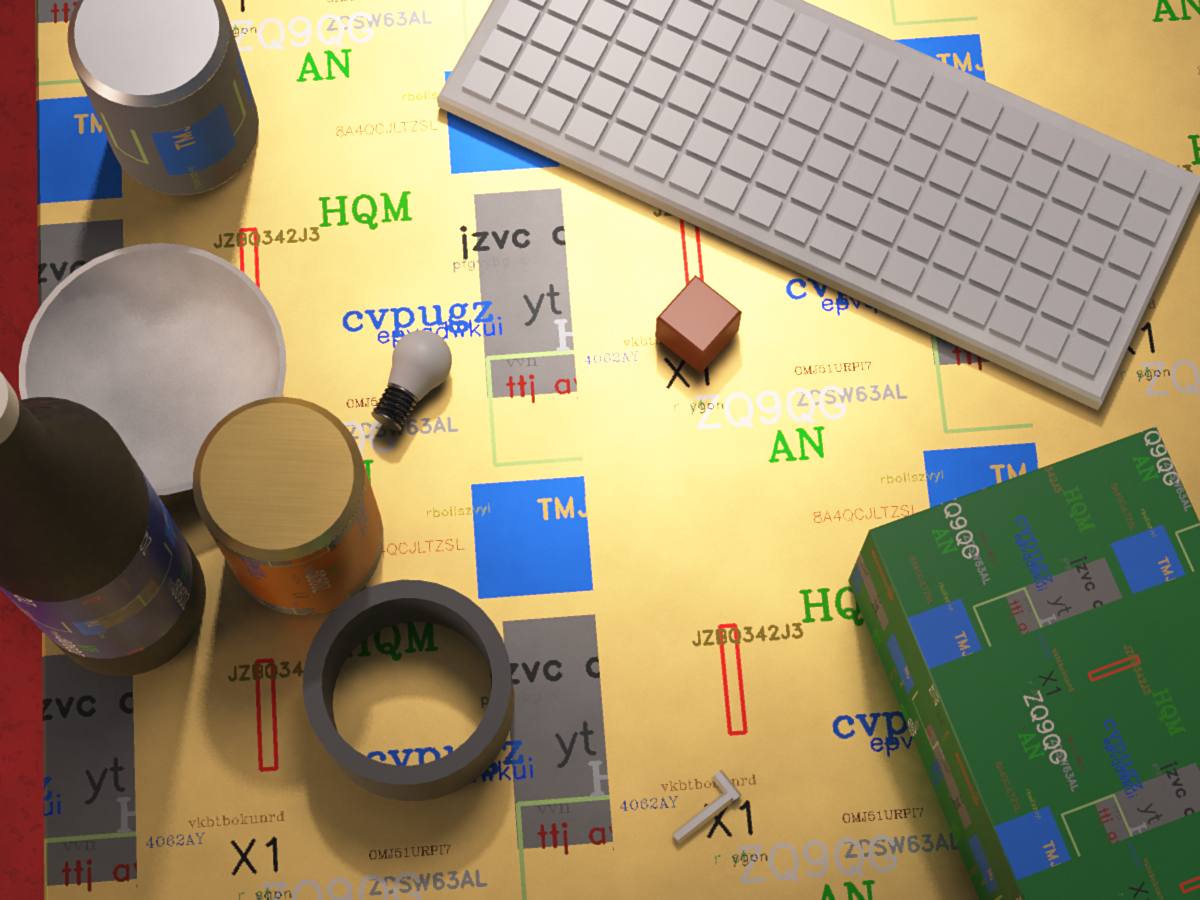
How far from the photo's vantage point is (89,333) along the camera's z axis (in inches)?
45.76

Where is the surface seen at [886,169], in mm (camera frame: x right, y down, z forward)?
(141, -138, 1184)

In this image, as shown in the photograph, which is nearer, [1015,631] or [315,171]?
[1015,631]

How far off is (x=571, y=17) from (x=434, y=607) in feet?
1.027

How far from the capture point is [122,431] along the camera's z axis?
115.5cm

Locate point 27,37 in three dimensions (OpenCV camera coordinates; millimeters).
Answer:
(-487, -351, 2053)

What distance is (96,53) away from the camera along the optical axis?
1.096 m

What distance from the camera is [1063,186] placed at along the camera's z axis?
1179 millimetres

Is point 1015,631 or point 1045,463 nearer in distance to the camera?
point 1015,631

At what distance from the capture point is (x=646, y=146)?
1184mm

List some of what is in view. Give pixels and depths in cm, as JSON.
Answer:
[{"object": "bulb", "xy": [412, 375], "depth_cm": 114.1}, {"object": "hex key", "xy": [710, 808], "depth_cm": 110.1}]

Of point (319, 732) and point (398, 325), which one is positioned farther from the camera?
point (398, 325)

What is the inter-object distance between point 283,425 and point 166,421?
0.434 ft

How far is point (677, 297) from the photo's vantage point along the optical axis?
1.148m

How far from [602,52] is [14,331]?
918 millimetres

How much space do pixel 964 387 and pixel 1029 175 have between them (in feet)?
0.362

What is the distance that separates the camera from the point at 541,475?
1.153m

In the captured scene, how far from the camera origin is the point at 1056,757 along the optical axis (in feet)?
3.345
